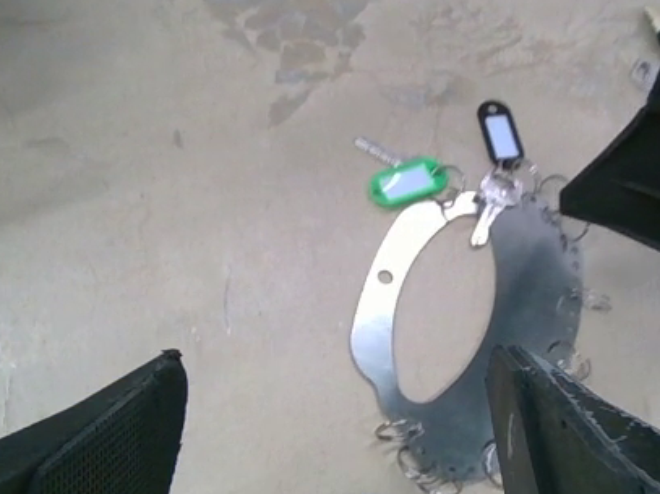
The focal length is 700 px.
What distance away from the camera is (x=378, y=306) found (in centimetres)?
37.2

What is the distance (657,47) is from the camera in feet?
1.538

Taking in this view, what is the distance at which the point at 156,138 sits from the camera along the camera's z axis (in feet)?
1.288

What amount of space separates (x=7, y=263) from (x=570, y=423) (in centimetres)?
32.1

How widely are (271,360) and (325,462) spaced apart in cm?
5.7

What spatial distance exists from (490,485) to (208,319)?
0.539 ft

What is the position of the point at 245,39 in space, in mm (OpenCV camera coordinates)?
(-50, -125, 425)

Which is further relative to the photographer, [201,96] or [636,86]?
[636,86]

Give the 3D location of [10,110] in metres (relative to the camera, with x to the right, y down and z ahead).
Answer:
(-0.171, -0.073, 0.388)

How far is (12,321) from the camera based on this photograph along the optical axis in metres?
0.346

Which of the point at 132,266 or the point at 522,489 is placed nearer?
the point at 522,489

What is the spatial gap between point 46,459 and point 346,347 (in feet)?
0.907

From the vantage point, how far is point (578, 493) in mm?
89

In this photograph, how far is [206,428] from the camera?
338 mm

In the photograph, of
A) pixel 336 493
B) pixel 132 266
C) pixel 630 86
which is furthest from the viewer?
pixel 630 86

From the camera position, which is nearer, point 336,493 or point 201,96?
point 336,493

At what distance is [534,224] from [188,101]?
212mm

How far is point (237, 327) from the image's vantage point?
35.9 cm

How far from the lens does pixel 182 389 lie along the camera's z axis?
14.2 cm

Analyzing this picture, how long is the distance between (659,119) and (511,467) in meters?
0.201

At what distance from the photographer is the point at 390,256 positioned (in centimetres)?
38.4

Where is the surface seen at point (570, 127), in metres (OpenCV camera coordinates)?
(0.154, -0.076, 0.433)

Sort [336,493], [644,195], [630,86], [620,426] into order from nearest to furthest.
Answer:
[620,426]
[644,195]
[336,493]
[630,86]
